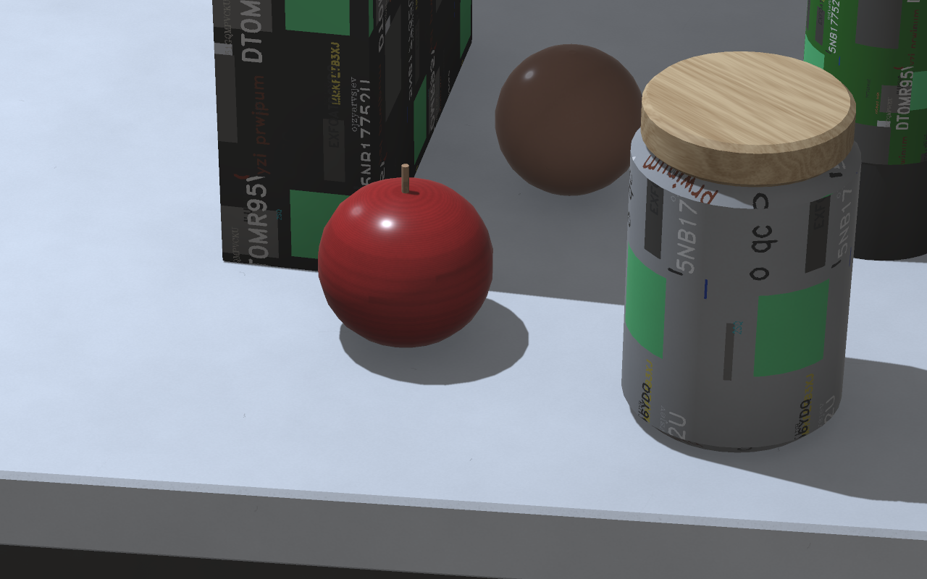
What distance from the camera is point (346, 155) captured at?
1081mm

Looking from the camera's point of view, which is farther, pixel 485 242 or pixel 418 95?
pixel 418 95

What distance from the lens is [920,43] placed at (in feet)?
3.521

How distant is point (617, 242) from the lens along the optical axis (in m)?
1.128

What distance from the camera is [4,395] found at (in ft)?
3.405

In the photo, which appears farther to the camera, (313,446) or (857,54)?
(857,54)

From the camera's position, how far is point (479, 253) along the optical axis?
1044 millimetres

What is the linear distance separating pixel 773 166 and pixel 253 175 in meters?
0.221

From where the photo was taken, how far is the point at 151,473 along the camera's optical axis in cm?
99.9

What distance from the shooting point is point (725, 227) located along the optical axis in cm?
96.1

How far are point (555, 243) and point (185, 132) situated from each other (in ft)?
0.543

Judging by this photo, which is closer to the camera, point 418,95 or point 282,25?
point 282,25

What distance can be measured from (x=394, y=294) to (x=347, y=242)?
0.024 meters

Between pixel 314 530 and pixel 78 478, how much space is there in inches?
3.10

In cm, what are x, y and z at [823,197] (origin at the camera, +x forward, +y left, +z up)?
(96.3, -11.3, 2.9)

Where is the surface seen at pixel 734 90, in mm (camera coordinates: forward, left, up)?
(982, -87, 64)

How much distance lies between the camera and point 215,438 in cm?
101.6
